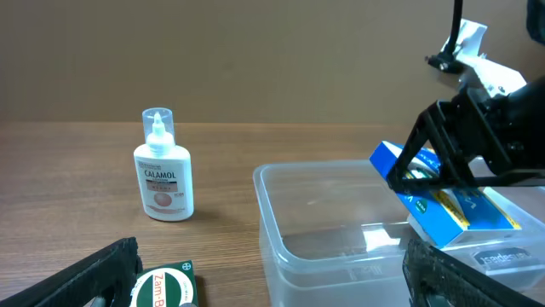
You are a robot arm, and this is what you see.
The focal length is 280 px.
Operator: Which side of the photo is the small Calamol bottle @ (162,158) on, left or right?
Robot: Left.
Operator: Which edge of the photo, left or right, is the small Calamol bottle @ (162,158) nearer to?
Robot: Left.
